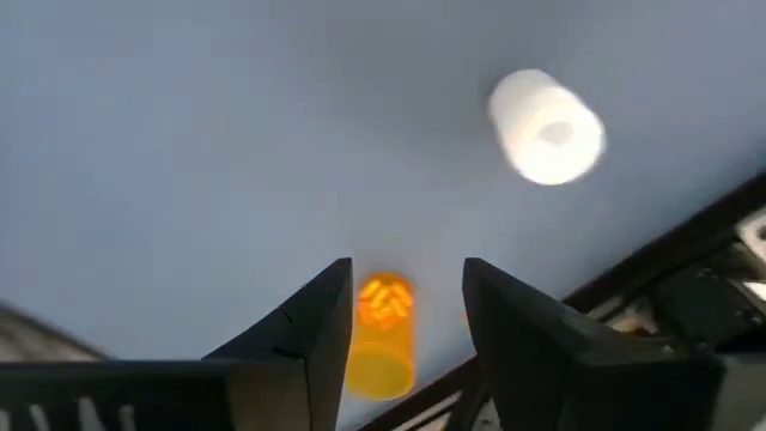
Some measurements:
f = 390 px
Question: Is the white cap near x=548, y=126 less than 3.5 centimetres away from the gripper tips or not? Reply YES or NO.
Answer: NO

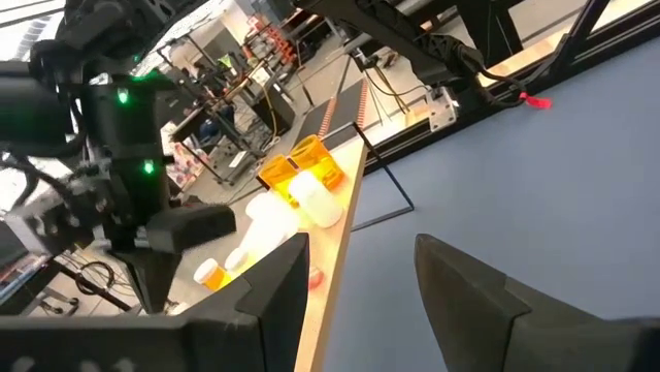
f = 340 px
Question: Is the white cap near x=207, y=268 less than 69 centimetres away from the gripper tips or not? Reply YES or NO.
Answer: YES

